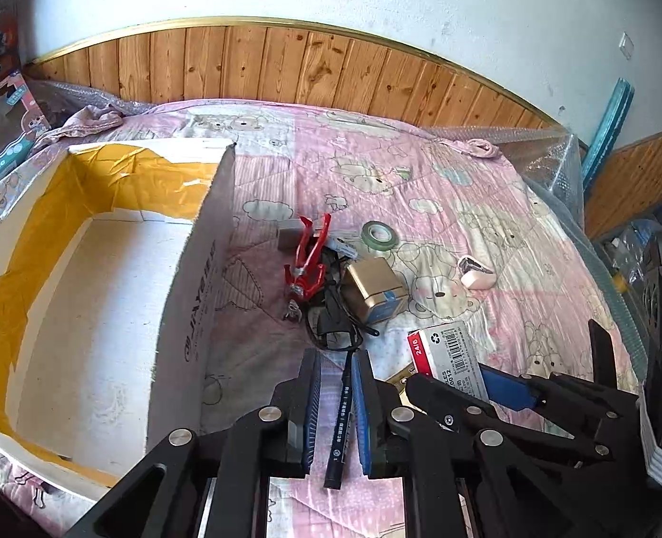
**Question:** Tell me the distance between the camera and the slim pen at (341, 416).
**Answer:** Somewhere near 224mm.

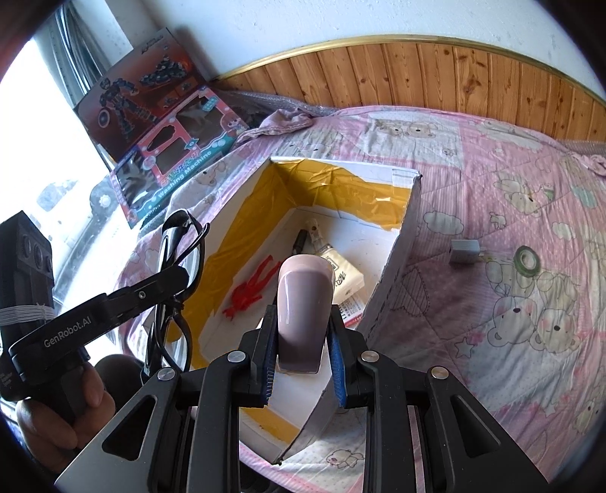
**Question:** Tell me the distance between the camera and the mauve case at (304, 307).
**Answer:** Somewhere near 94mm.

